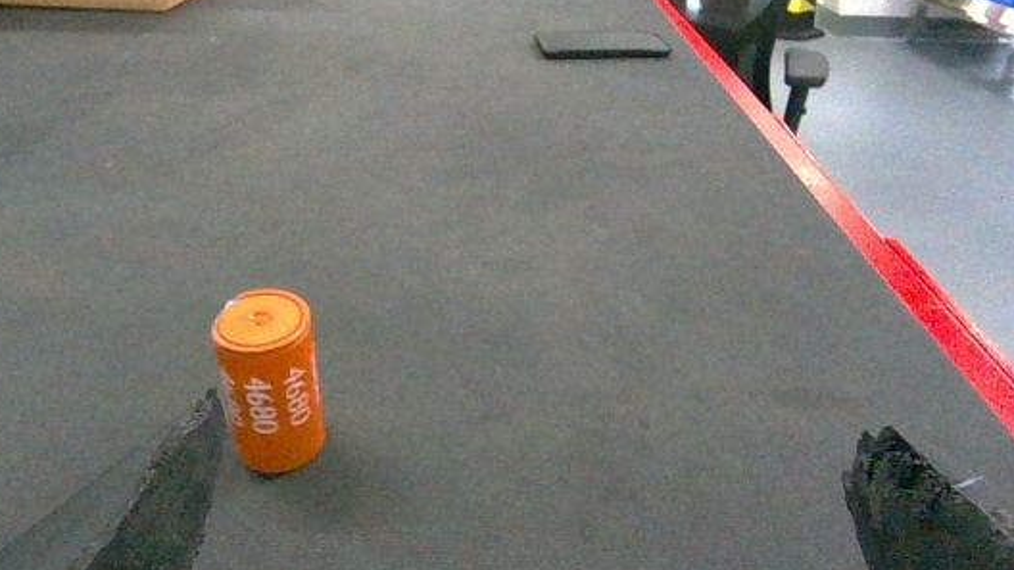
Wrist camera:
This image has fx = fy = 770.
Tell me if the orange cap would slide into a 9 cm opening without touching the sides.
Yes

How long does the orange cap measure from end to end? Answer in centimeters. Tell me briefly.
Probably 9.1 cm.

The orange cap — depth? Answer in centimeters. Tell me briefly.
Roughly 34.3 cm.

